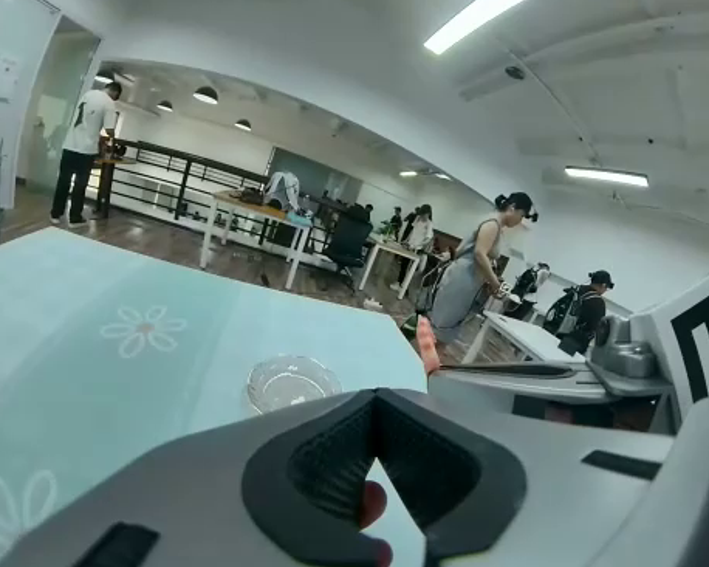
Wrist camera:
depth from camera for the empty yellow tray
I don't see any empty yellow tray in this image.
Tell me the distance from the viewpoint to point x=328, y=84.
~230cm
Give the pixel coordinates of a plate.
x=291, y=384
